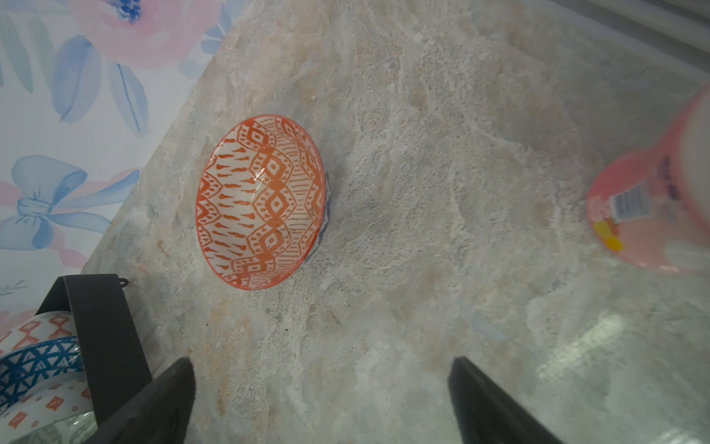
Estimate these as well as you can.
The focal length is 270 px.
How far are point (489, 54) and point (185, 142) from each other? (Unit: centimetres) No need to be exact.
around 31 centimetres
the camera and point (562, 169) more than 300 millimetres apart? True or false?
false
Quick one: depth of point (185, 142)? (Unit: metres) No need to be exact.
around 0.30 metres
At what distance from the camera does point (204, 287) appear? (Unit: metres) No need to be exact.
around 0.27 metres
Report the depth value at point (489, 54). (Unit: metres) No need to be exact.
around 0.20 metres
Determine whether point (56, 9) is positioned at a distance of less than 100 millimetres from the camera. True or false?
false
